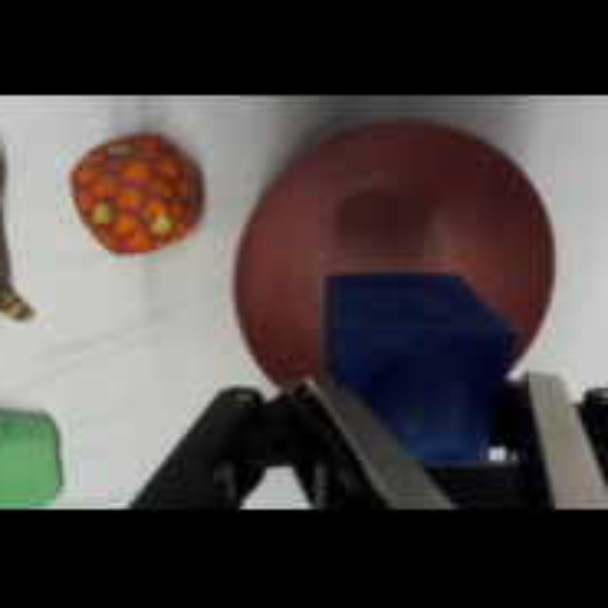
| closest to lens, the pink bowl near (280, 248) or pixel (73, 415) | the pink bowl near (280, 248) |
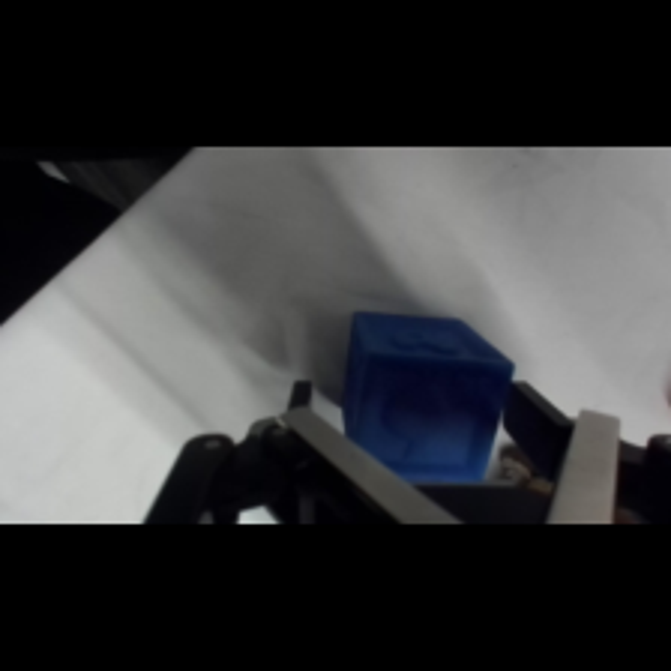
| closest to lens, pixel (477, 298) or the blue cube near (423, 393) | the blue cube near (423, 393) |
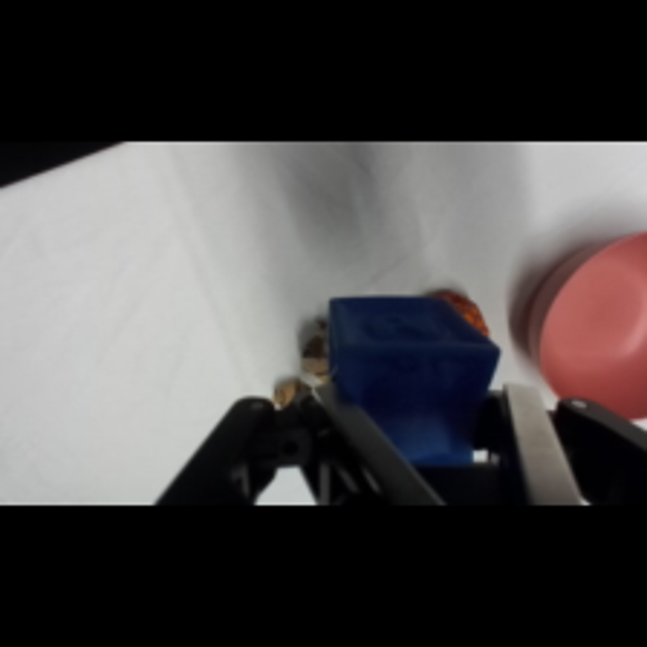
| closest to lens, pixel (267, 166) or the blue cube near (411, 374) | the blue cube near (411, 374) |
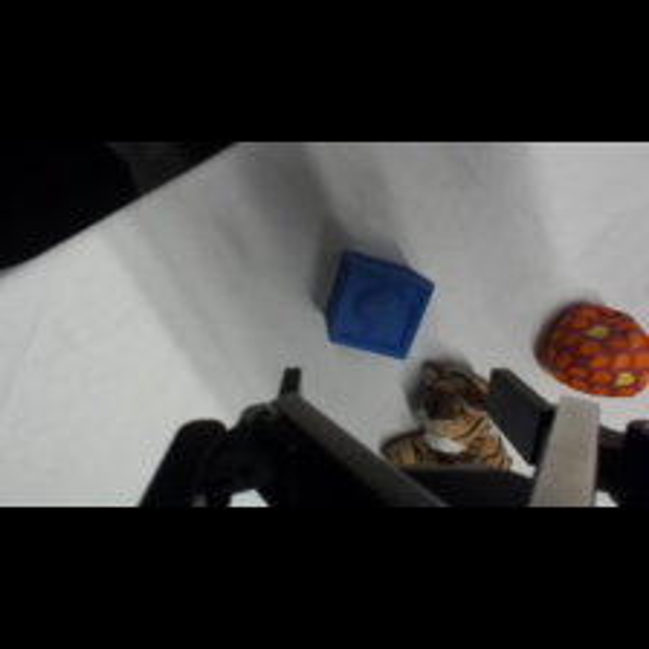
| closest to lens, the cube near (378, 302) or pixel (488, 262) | the cube near (378, 302) |
